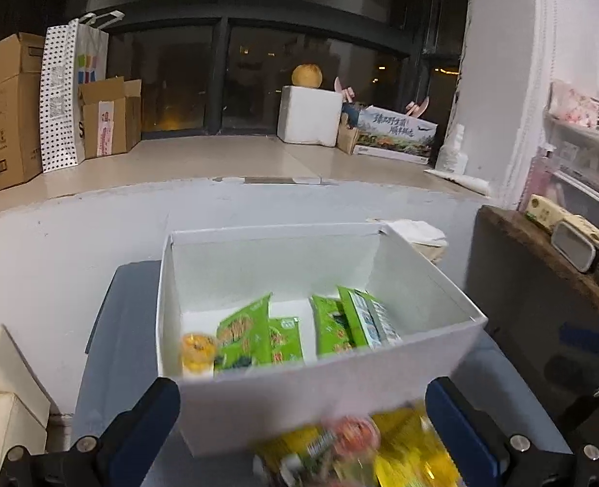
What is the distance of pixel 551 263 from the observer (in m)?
0.48

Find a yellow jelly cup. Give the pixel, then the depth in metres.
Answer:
(196,350), 0.282 metres

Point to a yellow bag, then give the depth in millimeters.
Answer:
(417, 480), 180 millimeters

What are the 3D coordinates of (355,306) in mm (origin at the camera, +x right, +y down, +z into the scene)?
(69, 77, 356)

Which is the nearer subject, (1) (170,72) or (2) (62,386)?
(2) (62,386)

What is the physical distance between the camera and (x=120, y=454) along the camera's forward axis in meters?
0.05

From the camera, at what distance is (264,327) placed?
0.974 feet

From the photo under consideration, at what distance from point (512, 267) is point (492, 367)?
764 millimetres

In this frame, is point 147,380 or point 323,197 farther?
point 323,197

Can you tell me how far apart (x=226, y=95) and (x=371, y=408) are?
0.99 meters

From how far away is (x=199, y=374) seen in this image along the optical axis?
27.4cm

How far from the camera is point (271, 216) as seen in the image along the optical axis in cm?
54.3

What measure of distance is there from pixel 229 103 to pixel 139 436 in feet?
3.39

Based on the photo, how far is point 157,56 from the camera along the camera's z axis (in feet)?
2.50

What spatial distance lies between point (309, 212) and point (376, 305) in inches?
9.56

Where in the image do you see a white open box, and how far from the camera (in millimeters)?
(310,399), 200 millimeters

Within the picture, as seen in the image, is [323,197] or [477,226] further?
[477,226]

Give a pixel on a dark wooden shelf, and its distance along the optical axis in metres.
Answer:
(553, 258), 0.481 metres

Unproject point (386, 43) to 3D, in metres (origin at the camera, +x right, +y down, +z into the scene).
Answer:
(0.312, -0.767, 0.908)

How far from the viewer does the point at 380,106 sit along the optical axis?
1.07 m

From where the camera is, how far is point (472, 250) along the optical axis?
772 millimetres
